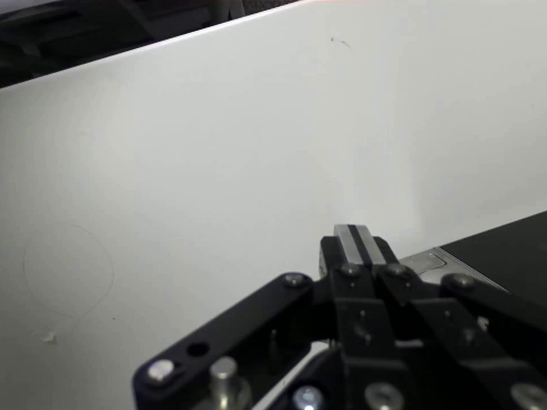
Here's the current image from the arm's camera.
Judging from the image, how far is the spot at x=440, y=326 from the white counter at x=200, y=171? In cm, please.
Answer:
30.5 cm.
Say whether the spot at x=138, y=101 is located less than 70 cm from the camera that shot this. Answer yes or no.
Answer:
Yes.
hey which is further back, the spot at x=334, y=185 or the spot at x=440, y=326
Answer:
The spot at x=334, y=185.
Can you measure the spot at x=399, y=257 to the spot at x=384, y=128? In cm, please.
Answer:
14.0 cm.
